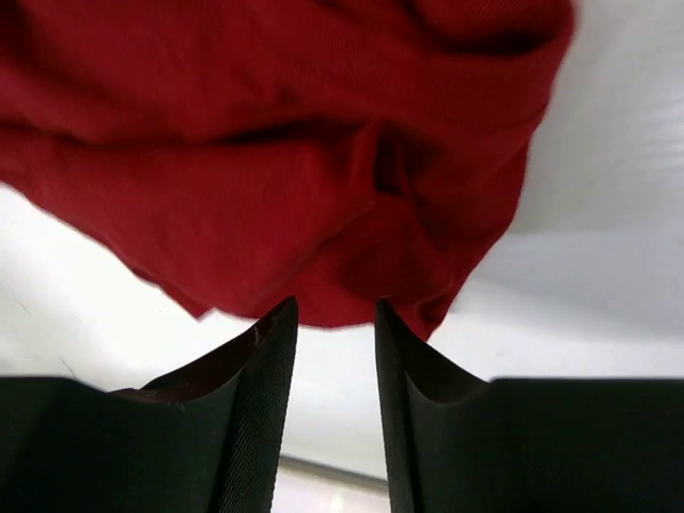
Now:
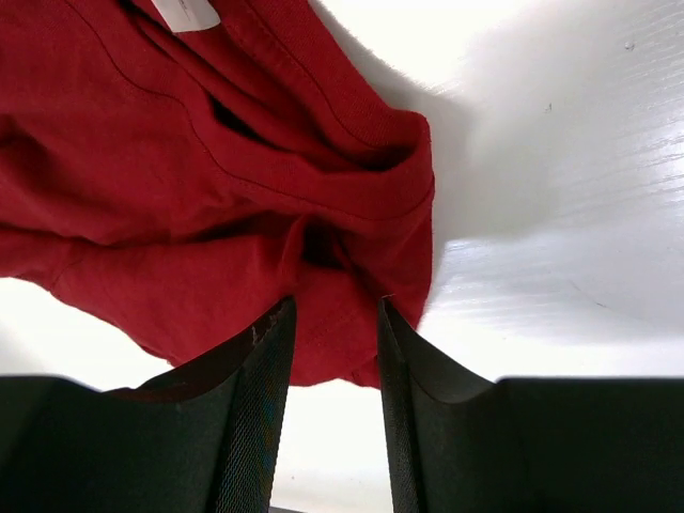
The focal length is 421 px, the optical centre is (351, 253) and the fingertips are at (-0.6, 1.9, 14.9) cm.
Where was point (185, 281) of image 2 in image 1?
[204, 195]
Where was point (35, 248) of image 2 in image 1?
[9, 143]
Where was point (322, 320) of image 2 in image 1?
[366, 253]
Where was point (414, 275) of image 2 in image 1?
[493, 210]
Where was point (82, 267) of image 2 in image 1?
[71, 170]
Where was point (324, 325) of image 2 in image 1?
[367, 260]
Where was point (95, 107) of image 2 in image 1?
out of view
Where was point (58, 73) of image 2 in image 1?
out of view
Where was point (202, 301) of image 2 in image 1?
[223, 221]
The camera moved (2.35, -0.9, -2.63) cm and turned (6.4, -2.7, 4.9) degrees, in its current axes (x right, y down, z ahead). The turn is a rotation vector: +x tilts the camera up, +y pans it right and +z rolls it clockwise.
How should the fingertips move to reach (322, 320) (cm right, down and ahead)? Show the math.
In image 1: (366, 253)
Lens distortion: small
Without the rotation = (366, 253) rotated by (-6.4, 2.7, -4.9) degrees = (388, 298)
Disparity in x = 388 - 322 = 66 px
Pixels from centre = 388 - 351 = 37 px
Depth = (focal length * move right - pixels from centre * move ahead) / disparity = (421 * 2.35 - 37 * (-2.63)) / 66 = (989.35 - (-97.31)) / 66 = 1086.66 / 66 = 16.5 cm
Right of the camera = (x - centre x) * depth / focal length = (322 - 351) * 16.5 / 421 = -1.1 cm
Down from the camera = (y - centre y) * depth / focal length = (320 - 253) * 16.5 / 421 = 2.6 cm
Offset = (right, down, depth) - fingertips = (-1.1, 2.6, 16.5) - (-0.6, 1.9, 14.9) = (-0.5, 0.7, 1.6) cm
Would the fingertips close on that exact spot? maybe
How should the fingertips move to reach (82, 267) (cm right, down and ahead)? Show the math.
In image 1: (71, 170)
Lens distortion: too large to triangulate
Estimated depth ~ 20.7 cm
Right of the camera ~ -13.4 cm
Down from the camera ~ 0.7 cm
Offset = (right, down, depth) - fingertips = (-13.4, 0.7, 20.7) - (-0.6, 1.9, 14.9) = (-12.8, -1.2, 5.8) cm
Would the fingertips close on that exact spot? no
